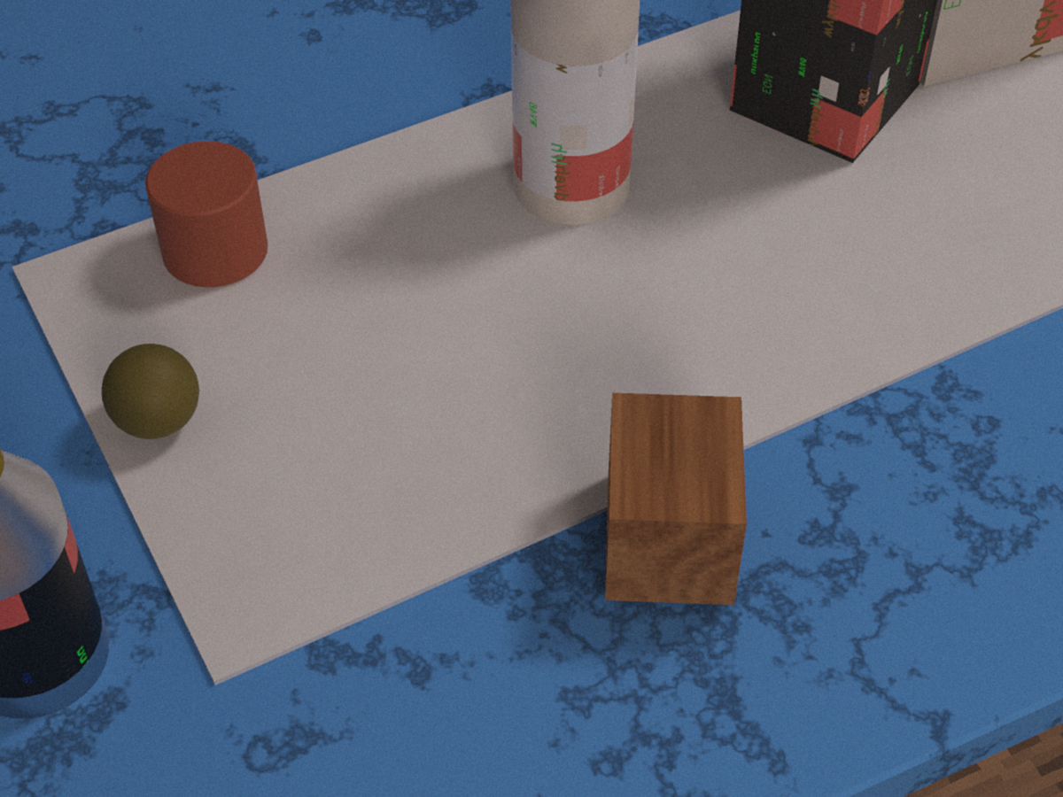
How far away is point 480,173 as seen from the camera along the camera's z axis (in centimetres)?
83.2

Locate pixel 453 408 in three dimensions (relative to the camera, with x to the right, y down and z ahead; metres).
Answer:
(-0.033, 0.004, 0.737)

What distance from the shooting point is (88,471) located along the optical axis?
71.9cm

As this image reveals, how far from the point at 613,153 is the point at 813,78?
108 mm

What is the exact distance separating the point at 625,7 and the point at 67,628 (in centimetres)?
34.1

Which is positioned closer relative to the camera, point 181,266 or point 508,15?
point 181,266

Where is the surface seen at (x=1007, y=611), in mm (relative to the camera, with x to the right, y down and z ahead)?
(186, 83, 673)

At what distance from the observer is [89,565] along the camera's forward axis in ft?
2.26

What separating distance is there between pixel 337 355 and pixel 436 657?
16.0 centimetres

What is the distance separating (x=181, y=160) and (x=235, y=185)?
0.100 feet

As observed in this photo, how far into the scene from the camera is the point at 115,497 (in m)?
0.71

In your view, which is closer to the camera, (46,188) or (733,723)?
(733,723)

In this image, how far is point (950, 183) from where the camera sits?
2.711 feet

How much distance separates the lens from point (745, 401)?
0.74 m

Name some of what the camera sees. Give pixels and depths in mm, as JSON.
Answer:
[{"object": "cylinder", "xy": [207, 213], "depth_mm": 748}]

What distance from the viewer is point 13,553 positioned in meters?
0.58

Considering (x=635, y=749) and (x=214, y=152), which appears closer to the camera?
(x=635, y=749)

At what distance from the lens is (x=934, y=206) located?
0.82 meters
